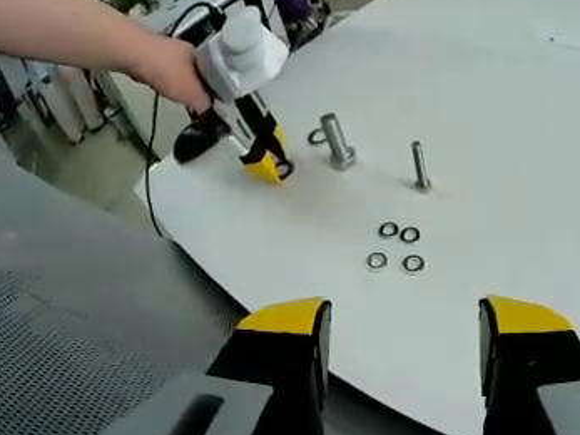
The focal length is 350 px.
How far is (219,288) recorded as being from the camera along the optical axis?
37.6 centimetres

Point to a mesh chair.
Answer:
(49, 333)

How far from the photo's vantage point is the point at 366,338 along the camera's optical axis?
26.7cm

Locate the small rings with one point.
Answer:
(388, 230)

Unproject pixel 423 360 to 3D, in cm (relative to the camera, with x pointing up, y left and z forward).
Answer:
(-11.2, -9.2, 23.6)

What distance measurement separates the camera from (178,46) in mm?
325

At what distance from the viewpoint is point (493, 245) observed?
26.5 cm

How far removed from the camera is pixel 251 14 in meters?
0.28

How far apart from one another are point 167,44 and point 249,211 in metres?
0.21

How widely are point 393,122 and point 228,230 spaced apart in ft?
0.81

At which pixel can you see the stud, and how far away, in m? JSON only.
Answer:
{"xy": [336, 143], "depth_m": 0.388}

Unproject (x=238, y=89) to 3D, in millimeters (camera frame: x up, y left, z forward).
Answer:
(121, 55, 327)

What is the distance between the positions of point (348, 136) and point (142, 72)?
264 mm

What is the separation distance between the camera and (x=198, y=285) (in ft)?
1.27

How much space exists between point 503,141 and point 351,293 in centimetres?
23.6

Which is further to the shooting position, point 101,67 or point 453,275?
point 101,67

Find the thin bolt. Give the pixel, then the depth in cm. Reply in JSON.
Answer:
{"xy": [418, 164], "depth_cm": 31.8}

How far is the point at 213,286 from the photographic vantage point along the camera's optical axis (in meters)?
0.38

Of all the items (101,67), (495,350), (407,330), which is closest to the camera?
(495,350)

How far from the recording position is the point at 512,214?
0.895 ft

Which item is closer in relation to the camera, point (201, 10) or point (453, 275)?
point (453, 275)
